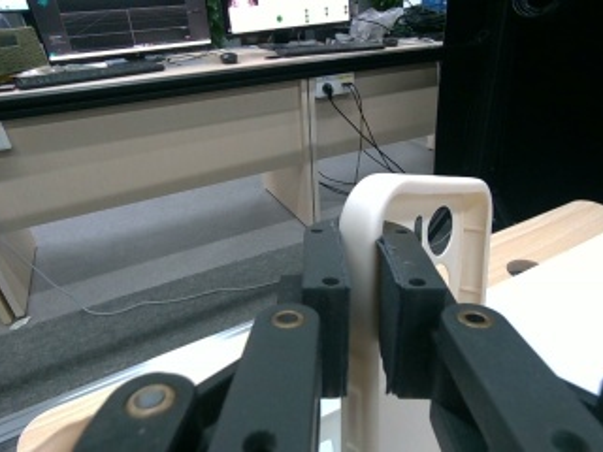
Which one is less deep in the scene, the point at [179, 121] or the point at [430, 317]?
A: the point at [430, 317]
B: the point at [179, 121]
A
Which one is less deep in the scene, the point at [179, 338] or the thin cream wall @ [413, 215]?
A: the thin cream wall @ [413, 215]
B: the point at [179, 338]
A
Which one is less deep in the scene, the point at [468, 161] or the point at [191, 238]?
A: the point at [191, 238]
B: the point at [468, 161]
B
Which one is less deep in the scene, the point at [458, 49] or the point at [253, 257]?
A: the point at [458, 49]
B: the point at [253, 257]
A
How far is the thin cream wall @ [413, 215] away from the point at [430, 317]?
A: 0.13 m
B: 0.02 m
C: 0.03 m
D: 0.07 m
D
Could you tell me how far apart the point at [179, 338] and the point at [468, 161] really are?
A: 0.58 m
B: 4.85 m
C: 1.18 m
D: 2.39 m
C
